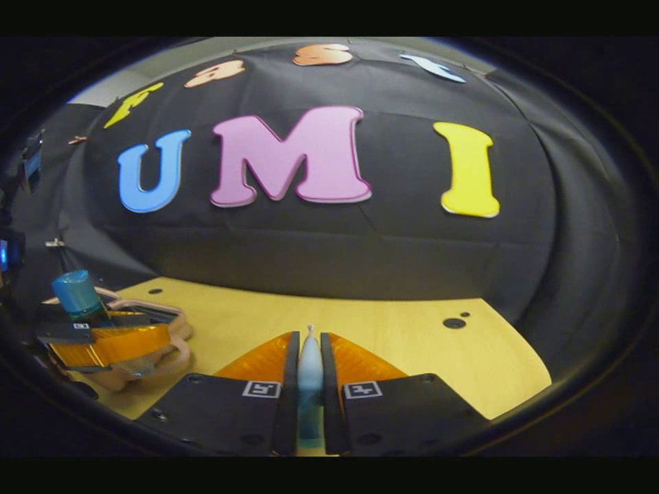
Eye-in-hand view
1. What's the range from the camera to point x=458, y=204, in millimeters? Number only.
406
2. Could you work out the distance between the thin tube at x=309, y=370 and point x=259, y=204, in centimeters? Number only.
43
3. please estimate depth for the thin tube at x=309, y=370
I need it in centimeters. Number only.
9
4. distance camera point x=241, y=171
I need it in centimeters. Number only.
41
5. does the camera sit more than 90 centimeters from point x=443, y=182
no
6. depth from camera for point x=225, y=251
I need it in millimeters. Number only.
520
